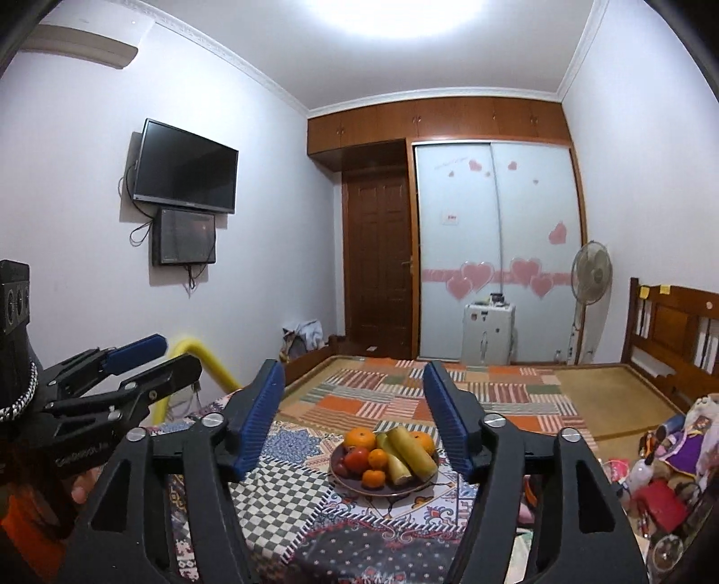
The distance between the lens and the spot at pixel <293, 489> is 1.2 feet.
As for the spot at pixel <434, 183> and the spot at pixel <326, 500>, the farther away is the spot at pixel <434, 183>.
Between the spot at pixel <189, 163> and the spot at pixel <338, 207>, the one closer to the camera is the spot at pixel <189, 163>.
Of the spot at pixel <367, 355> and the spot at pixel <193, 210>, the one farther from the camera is the spot at pixel <367, 355>.
